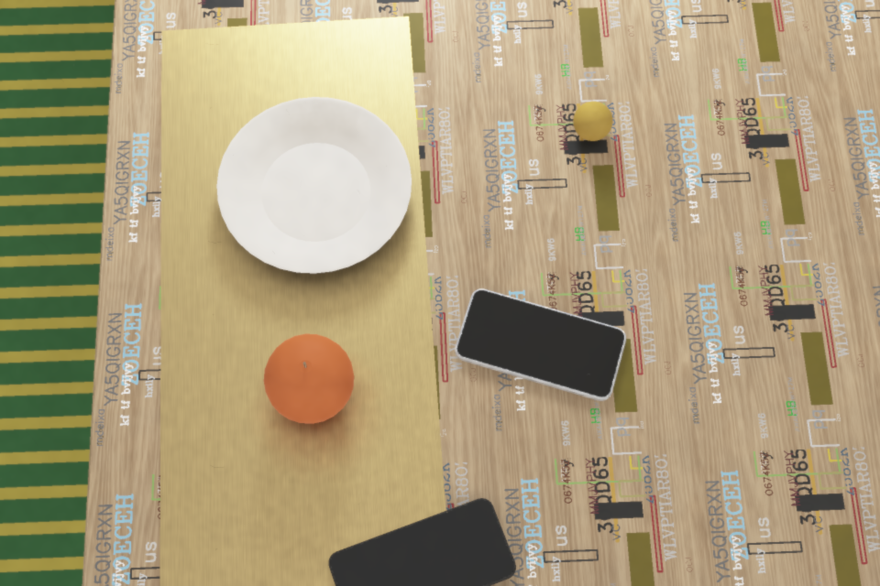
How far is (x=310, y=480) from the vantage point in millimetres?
1169

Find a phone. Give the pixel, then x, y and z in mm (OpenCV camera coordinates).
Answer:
[432, 552], at (-7, 233, 1139)

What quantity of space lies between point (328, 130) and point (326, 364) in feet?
0.903

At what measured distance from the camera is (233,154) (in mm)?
1260

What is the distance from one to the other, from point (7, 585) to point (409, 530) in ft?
3.511

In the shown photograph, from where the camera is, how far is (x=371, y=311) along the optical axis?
1.227 meters

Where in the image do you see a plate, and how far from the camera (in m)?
[313,185], 1.269 m

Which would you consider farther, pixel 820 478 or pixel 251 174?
pixel 251 174

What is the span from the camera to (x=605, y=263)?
1249 mm

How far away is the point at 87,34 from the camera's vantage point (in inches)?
91.03

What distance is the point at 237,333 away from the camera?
3.995 ft

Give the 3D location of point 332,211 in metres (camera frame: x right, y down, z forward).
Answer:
(-0.107, -0.080, 1.259)

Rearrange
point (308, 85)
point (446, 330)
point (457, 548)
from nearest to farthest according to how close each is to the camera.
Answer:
1. point (457, 548)
2. point (446, 330)
3. point (308, 85)

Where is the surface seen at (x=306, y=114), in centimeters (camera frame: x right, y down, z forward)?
(-13.5, -18.0, 128.2)

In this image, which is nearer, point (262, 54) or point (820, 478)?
point (820, 478)

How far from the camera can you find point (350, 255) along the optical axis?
122.6cm

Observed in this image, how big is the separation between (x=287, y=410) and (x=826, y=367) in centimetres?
51.3

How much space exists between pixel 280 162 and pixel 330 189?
0.058 m

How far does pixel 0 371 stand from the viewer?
82.20 inches
